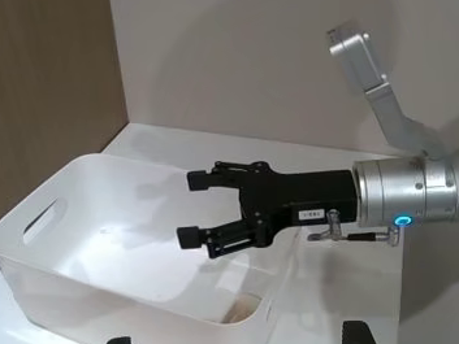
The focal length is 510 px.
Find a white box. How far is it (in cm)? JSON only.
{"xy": [89, 256], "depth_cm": 65.9}
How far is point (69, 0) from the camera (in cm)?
72.0
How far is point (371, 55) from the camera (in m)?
0.346
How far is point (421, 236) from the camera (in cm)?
86.9
